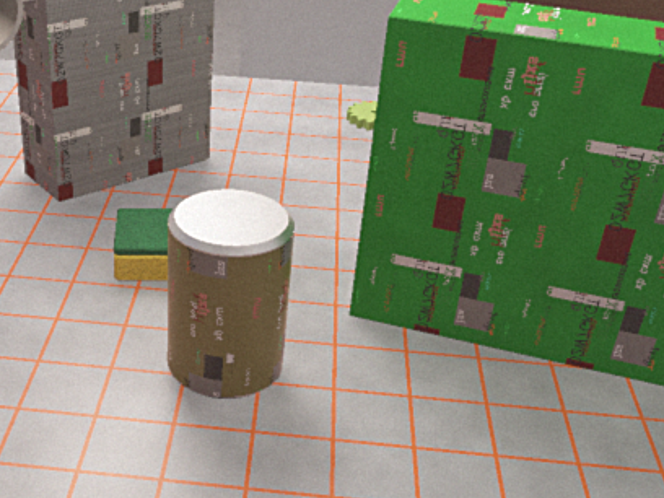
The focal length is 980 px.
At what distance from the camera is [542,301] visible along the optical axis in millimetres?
647

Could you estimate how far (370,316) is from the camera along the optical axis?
26.96 inches

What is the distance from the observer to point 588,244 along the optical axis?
0.621 meters

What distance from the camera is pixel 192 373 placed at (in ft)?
1.931

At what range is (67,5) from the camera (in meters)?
0.718

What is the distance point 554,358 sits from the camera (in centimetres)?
66.5

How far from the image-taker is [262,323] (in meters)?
0.574

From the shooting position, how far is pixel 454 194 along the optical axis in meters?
0.626
